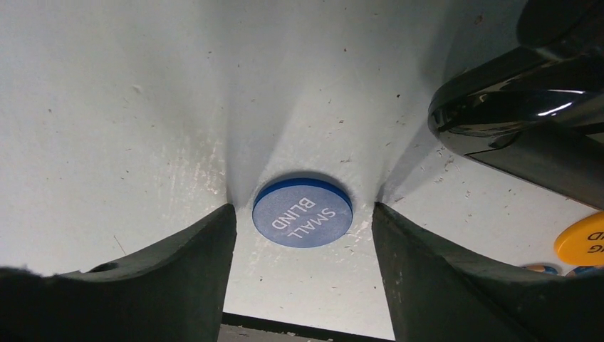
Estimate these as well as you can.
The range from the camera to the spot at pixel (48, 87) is 106 millimeters.
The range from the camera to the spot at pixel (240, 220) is 156 millimeters.
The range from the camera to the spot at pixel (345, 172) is 133 millimeters.
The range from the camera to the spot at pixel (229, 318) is 241 millimeters.
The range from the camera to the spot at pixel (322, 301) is 220 millimeters.
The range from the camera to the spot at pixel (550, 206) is 148 millimeters.
